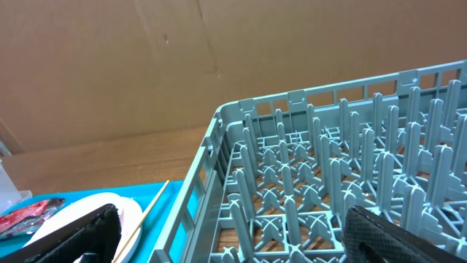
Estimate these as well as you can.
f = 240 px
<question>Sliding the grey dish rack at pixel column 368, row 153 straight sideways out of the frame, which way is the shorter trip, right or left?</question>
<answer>right</answer>
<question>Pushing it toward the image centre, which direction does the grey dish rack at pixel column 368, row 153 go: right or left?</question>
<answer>left</answer>
